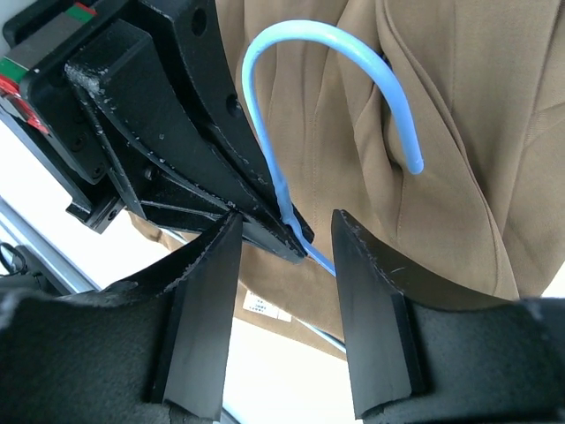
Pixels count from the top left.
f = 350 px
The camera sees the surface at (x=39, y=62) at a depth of 86 millimetres.
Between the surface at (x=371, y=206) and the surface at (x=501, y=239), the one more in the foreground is the surface at (x=501, y=239).
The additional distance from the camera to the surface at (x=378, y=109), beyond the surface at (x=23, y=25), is 129 millimetres.
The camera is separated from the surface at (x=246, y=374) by 302 millimetres.
